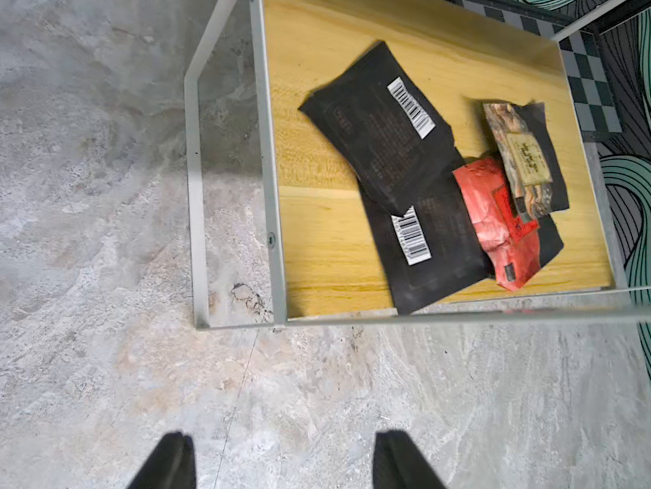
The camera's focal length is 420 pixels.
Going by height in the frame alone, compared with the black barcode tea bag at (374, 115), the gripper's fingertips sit lower.
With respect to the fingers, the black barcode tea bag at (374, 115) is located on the right.
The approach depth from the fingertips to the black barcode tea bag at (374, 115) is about 17.0 centimetres.
